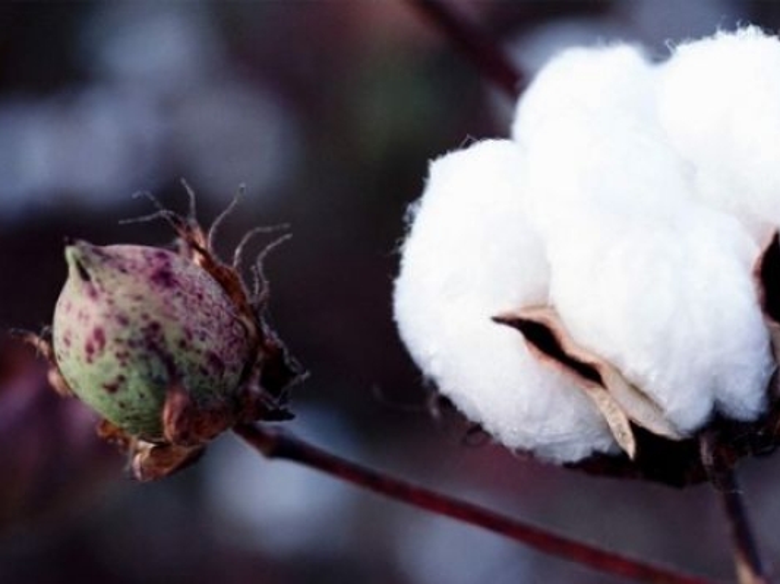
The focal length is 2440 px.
the open cotton boll at pixel [640, 243] z-depth = 0.366 m
distance from the open cotton boll at pixel [640, 243] to the curved dry sepal at pixel [590, 375] = 0.022 m
the green cotton bud at pixel [167, 343] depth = 0.374 m
